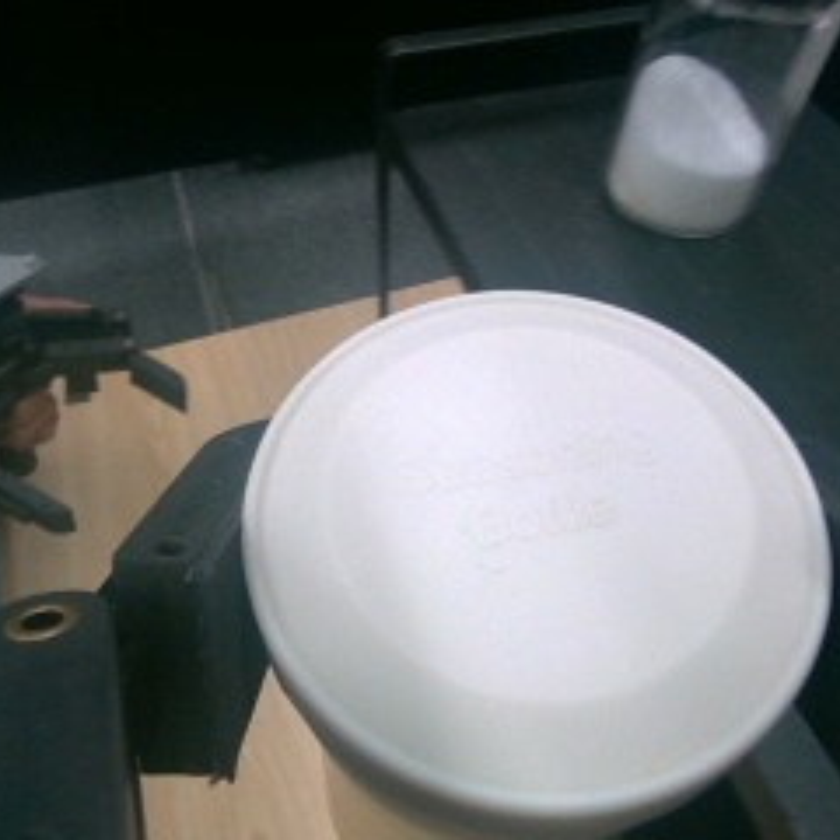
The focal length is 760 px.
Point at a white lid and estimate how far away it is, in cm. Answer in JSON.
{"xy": [537, 537], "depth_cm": 8.6}
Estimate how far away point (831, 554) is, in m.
0.09
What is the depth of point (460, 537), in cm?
8.6
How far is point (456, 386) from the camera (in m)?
0.10
